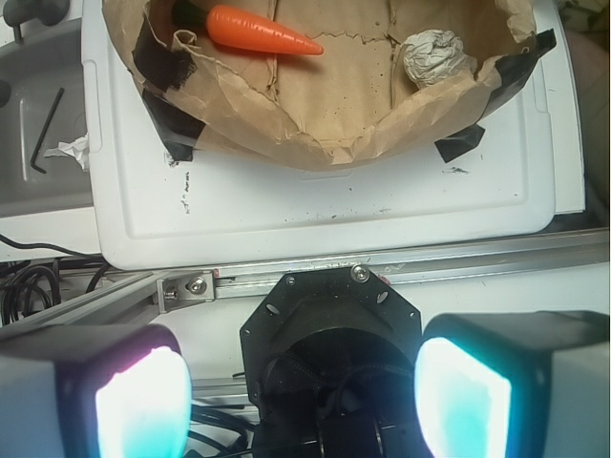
I want to know how far pixel column 246, row 171 is from the camera. 28.5 centimeters
I want to know how far pixel column 473, row 297 is from the camera. 27.9 centimeters
I want to know how far pixel column 316, row 31 is from the camera. 26.2 centimeters
I want to know how far pixel column 506, row 277 is from the camera. 27.8 centimeters
